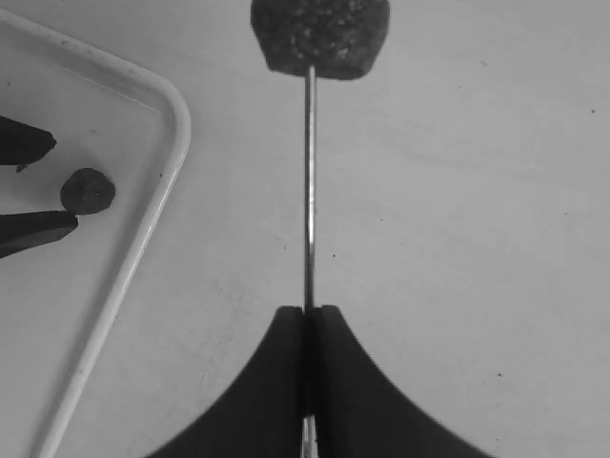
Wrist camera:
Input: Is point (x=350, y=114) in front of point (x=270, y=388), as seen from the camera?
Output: no
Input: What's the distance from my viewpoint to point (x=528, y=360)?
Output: About 6.8 inches.
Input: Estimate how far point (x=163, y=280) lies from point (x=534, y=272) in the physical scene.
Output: Best guess: 6.3 inches.
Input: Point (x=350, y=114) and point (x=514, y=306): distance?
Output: Best guess: 3.9 inches.
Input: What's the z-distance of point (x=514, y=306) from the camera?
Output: It's roughly 6.9 inches from the lens.
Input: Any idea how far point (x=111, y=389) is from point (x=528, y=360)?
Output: The distance is about 7.2 inches.
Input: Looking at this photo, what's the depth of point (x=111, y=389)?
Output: That's 8.9 inches.
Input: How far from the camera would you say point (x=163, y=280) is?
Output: It's 8.8 inches away.
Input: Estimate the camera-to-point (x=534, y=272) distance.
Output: Maybe 6.9 inches.
